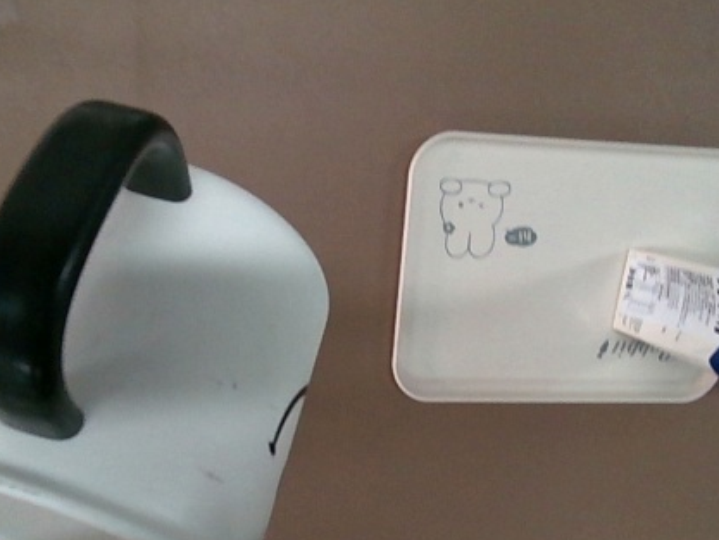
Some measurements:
What's the depth of the spot at pixel x=216, y=187 in this frame? 6.5 inches
From this vantage point, how far off is the spot at pixel x=376, y=242? 21.5 inches
What is the depth value of the spot at pixel x=631, y=502? 25.1 inches
